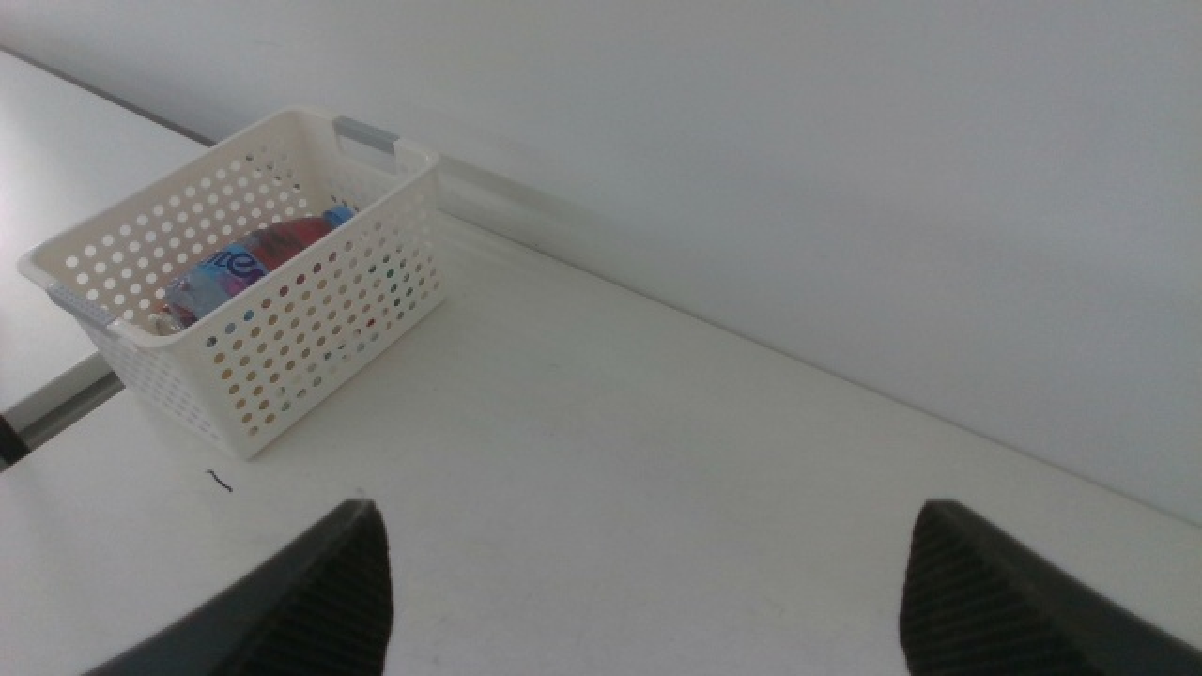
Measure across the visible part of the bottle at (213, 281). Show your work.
Physical size ≈ 16.2 cm
Edges: (153, 322), (311, 216)
Size in the image = √((311 − 153)² + (322 − 216)²) = 190 px
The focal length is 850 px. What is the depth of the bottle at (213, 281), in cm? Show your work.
Distance from the camera = focal length × physical size ÷ size in the image = 850 × 16.2 ÷ 190 = 72.5 cm
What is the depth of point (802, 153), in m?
0.577
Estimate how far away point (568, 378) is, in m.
0.707
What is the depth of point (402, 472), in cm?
64.5
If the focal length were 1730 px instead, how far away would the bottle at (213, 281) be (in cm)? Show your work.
Distance from the camera = focal length × physical size ÷ size in the image = 1730 × 16.2 ÷ 190 = 147.5 cm
